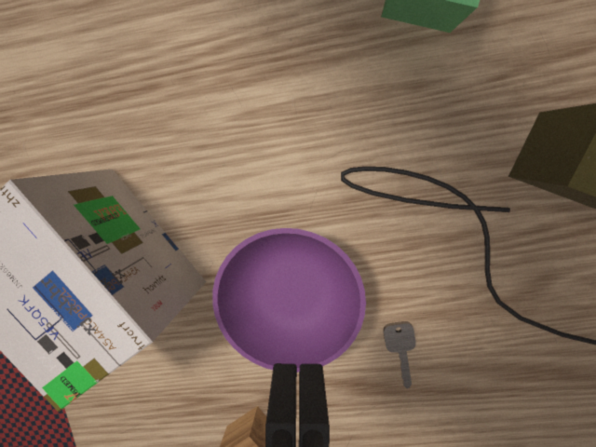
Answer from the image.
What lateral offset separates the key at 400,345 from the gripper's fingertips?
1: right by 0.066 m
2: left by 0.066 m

1

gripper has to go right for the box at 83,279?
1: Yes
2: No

2

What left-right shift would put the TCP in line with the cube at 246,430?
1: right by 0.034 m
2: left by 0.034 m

2

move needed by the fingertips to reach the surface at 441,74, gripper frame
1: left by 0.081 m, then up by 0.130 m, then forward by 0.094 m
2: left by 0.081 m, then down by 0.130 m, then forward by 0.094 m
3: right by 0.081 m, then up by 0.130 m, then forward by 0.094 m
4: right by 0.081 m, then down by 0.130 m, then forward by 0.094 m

3

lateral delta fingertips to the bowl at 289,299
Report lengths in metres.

left by 0.006 m

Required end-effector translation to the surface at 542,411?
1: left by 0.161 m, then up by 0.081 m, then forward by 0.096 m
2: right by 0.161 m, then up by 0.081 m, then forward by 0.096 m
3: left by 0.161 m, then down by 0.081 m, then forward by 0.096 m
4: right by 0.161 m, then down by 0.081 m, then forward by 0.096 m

4

